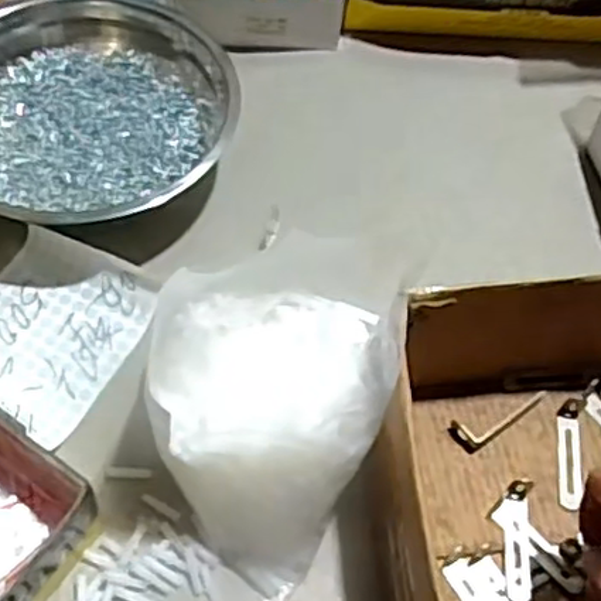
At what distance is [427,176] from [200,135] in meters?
0.198

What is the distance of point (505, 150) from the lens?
2.490ft

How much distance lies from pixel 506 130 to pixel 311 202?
198mm

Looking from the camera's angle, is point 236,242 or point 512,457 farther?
point 236,242

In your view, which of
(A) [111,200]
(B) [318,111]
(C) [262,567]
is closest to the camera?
(C) [262,567]

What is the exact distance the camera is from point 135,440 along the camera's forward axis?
0.591m

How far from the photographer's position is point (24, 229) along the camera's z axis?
67.1 centimetres

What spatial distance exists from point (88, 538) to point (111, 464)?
0.055 m

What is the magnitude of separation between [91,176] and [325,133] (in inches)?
8.05

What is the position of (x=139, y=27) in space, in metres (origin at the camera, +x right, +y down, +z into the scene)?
(-0.127, -0.215, 0.669)

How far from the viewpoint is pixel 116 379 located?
2.020 ft

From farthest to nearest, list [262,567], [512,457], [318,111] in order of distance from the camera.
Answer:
[318,111], [512,457], [262,567]

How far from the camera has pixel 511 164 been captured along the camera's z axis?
753mm

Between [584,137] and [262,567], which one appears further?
[584,137]

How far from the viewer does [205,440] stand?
509mm

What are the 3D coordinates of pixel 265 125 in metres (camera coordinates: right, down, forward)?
(-0.031, -0.151, 0.737)

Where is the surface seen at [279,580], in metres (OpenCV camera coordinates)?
(-0.014, 0.175, 0.539)

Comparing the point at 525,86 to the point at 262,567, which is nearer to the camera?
the point at 262,567

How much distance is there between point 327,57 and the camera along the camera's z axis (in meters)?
0.804

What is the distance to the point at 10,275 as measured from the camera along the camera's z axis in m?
0.652

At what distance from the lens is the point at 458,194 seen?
2.405 ft

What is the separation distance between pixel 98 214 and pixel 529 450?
360 millimetres

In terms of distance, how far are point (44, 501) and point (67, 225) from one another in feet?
0.702
